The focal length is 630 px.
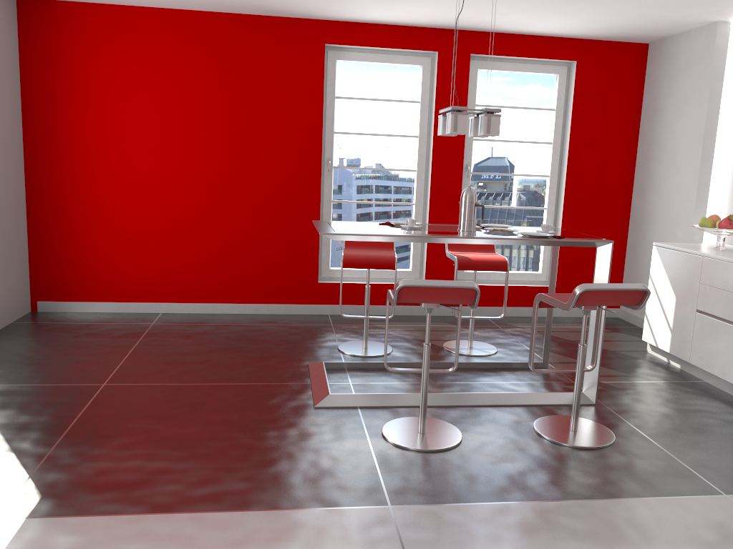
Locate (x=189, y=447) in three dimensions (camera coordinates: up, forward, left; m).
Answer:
(-0.83, 3.05, 0.85)

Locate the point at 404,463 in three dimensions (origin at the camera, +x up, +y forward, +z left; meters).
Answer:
(-0.89, 2.97, -0.18)

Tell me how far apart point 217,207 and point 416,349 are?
2188 millimetres

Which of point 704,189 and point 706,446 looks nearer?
point 706,446

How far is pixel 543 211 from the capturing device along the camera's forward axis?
614cm

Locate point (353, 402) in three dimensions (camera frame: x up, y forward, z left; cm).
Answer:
(-74, 366, 7)

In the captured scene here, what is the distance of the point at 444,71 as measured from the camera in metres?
5.66

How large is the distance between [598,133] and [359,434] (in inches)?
161

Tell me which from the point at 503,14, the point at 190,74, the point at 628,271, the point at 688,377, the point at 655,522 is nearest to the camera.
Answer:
the point at 655,522

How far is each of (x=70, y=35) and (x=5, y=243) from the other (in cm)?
178

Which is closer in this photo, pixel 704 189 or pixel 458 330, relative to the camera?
pixel 458 330

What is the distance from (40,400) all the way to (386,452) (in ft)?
6.49

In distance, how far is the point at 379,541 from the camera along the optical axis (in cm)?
234

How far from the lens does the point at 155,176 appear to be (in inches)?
216

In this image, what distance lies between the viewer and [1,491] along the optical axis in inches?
101

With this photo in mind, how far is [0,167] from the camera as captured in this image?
4.89 m

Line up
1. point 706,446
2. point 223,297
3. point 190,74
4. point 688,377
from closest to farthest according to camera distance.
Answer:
1. point 706,446
2. point 688,377
3. point 190,74
4. point 223,297

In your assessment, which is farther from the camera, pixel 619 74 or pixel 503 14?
pixel 619 74

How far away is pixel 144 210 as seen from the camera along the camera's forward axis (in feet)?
18.1

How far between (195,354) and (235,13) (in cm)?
291

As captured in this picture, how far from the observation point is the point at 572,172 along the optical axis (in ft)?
19.6

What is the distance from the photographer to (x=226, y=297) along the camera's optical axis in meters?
5.75

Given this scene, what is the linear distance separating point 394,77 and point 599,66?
190cm
